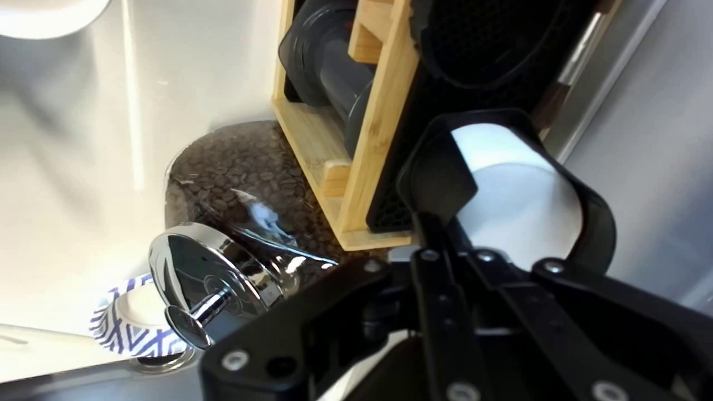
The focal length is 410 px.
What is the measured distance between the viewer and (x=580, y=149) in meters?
0.261

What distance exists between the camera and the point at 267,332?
0.304ft

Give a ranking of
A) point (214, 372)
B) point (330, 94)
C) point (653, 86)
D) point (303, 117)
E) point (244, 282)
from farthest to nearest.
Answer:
1. point (303, 117)
2. point (330, 94)
3. point (244, 282)
4. point (653, 86)
5. point (214, 372)

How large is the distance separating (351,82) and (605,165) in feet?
0.556

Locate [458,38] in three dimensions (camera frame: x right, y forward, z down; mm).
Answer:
(43, 179, -72)

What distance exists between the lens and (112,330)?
469 millimetres

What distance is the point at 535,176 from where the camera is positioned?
17.2cm

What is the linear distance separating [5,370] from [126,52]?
0.429m

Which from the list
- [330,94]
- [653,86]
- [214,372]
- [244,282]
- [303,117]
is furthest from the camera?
[303,117]

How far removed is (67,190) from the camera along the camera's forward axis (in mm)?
374

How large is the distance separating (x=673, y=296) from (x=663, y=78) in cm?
11.7

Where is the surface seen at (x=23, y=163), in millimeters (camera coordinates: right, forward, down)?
(-284, 345, -33)

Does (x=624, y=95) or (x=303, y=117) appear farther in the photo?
(x=303, y=117)

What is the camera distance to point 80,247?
41.7 centimetres

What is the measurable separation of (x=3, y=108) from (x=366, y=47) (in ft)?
0.967

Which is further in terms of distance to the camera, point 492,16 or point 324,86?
point 324,86

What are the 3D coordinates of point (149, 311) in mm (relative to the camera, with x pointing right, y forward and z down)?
(-261, 506, 136)

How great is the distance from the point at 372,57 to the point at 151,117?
0.236m

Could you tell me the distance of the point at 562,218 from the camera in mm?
172

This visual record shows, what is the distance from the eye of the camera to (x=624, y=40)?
227 millimetres

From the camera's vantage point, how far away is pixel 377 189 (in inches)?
9.31

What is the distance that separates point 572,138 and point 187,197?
27.2 cm

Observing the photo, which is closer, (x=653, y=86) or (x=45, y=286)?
(x=653, y=86)
